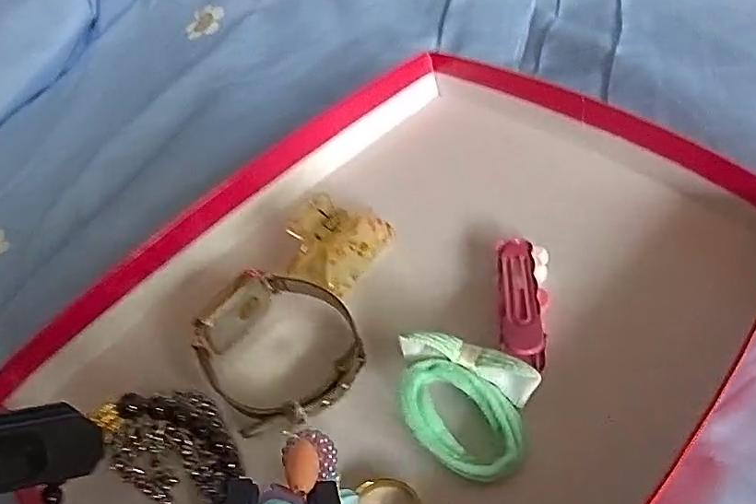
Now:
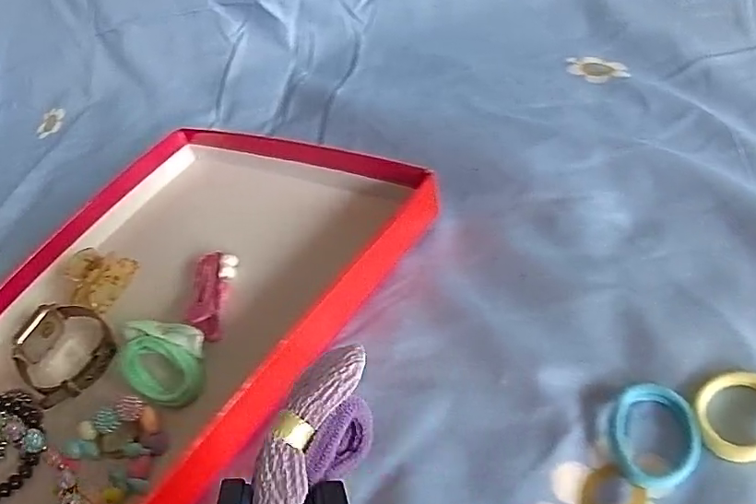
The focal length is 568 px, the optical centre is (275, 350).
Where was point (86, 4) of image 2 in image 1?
out of view
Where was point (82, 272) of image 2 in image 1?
[313, 229]
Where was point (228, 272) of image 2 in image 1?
[541, 273]
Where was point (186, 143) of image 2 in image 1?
[431, 71]
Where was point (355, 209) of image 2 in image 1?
[688, 219]
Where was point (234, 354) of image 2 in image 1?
[565, 410]
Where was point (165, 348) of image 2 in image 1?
[474, 386]
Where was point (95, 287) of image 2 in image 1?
[335, 257]
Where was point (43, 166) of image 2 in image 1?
[199, 71]
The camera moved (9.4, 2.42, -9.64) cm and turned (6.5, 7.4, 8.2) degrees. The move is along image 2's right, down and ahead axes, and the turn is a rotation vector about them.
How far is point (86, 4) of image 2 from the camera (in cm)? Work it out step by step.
Same point in image 1: out of view, so can't triangulate
Estimated depth: about 55.0 cm
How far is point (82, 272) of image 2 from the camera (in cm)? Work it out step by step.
Same point in image 1: (313, 229)
Lens distortion: too large to triangulate
Estimated depth: about 31.3 cm
